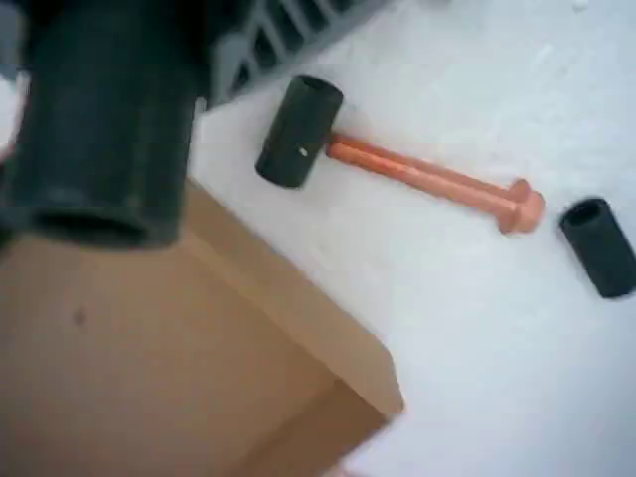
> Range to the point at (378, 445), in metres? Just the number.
0.264
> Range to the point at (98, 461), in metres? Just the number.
0.269
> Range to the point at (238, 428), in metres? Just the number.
0.265
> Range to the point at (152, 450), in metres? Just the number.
0.268
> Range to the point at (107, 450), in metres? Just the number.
0.268
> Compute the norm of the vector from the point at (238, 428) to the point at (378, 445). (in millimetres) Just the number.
82
